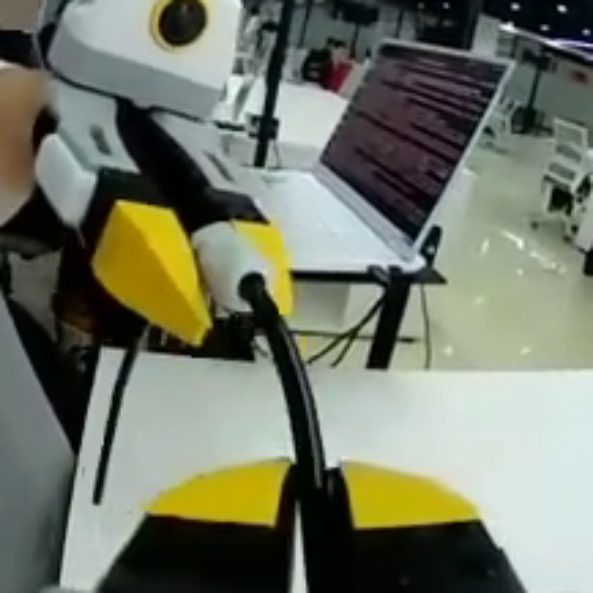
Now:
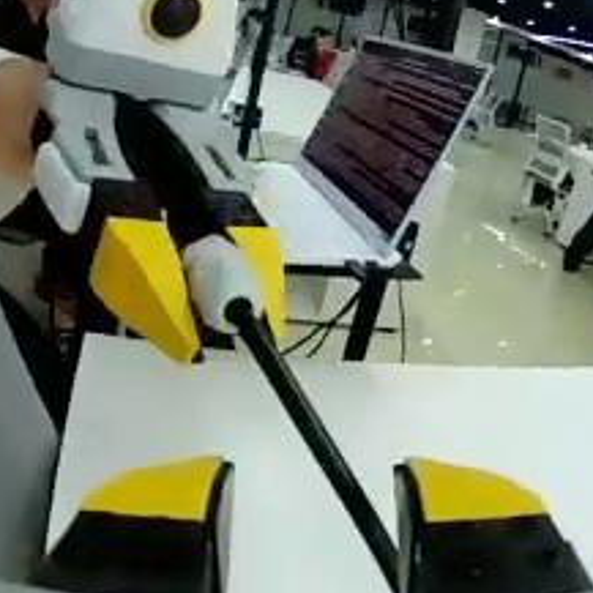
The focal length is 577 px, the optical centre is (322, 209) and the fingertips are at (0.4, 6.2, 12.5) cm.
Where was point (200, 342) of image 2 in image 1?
[212, 320]
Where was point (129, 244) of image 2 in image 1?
[138, 225]
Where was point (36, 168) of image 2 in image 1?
[39, 163]
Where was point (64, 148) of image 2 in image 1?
[69, 140]
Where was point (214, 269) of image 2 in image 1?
[225, 249]
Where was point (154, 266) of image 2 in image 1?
[163, 246]
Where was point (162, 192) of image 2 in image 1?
[166, 188]
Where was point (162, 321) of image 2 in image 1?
[173, 299]
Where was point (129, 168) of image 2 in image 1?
[134, 162]
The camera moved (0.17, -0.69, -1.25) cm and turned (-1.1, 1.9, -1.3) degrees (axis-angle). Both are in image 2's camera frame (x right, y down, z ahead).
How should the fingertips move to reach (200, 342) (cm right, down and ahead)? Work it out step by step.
In image 1: (212, 320)
Lens distortion: too large to triangulate
Estimated depth ≈ 16.4 cm
Right of the camera ≈ -3.6 cm
Down from the camera ≈ 3.9 cm
From the fingertips = (right, down, depth) - fingertips = (-3.6, 3.9, 16.4) - (0.4, 6.2, 12.5) = (-4.0, -2.3, 3.9) cm
If I closed now, would that point be between the fingertips? no
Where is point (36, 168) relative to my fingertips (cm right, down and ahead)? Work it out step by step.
In image 1: (39, 163)
Lens distortion: significant, but it mostly cancels in the depth
With the camera's turn undone = (39, 163) rotated by (1.1, -1.9, 1.3) degrees = (16, 144)
Shift in y = 144 - 168 = -24 px
Pixels from centre = 144 - 209 = -65 px
Depth = (focal length × move down - pixels from centre × move ahead) / shift = (577 × (-0.69) - (-65) × (-1.25)) / (-24) = (-398.13 - 81.25) / (-24) = -479.38 / (-24) = 20.0 cm
Right of the camera ≈ -10.8 cm
Down from the camera ≈ -1.6 cm
From the fingertips = (right, down, depth) - fingertips = (-10.8, -1.6, 20.0) - (0.4, 6.2, 12.5) = (-11.2, -7.8, 7.5) cm
If I closed now, would that point be between the fingertips? no
